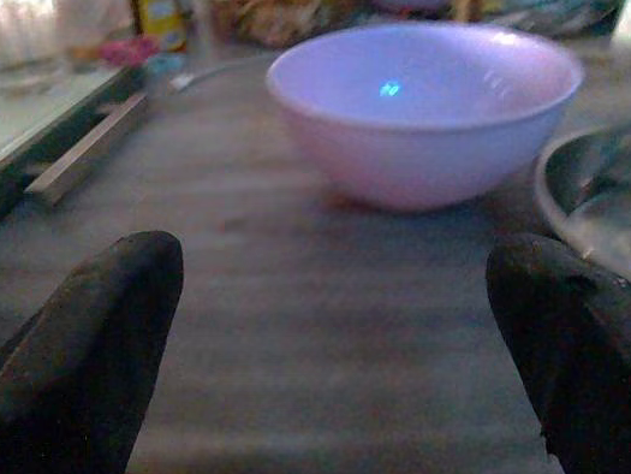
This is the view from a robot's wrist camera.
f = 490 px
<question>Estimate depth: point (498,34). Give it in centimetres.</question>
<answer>Close to 24.6 cm.</answer>
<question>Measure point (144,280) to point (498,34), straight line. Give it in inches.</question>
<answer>Just about 9.2 in.</answer>
